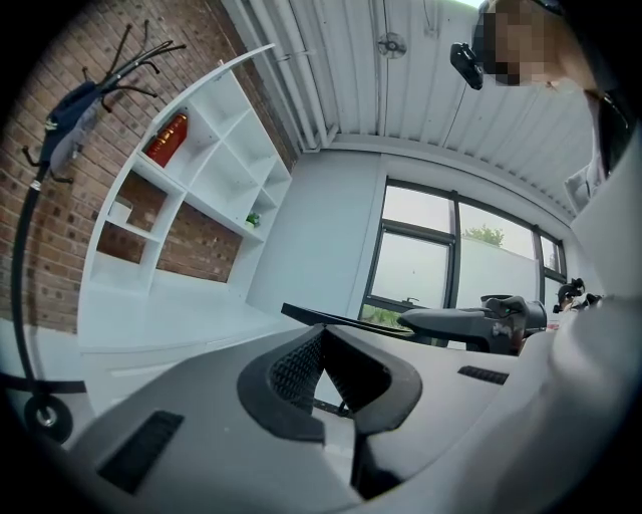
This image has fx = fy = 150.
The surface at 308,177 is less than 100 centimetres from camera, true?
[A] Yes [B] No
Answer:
[B] No
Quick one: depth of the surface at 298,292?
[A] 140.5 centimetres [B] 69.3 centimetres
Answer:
[A] 140.5 centimetres
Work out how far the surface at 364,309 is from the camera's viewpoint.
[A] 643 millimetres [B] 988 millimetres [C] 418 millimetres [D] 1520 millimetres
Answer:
[D] 1520 millimetres
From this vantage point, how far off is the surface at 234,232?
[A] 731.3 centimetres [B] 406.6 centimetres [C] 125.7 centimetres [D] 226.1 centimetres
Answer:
[C] 125.7 centimetres
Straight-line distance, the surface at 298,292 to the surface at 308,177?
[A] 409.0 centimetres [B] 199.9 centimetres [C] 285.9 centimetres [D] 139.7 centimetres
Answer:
[D] 139.7 centimetres
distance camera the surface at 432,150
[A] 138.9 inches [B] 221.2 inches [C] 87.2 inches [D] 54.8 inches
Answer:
[D] 54.8 inches
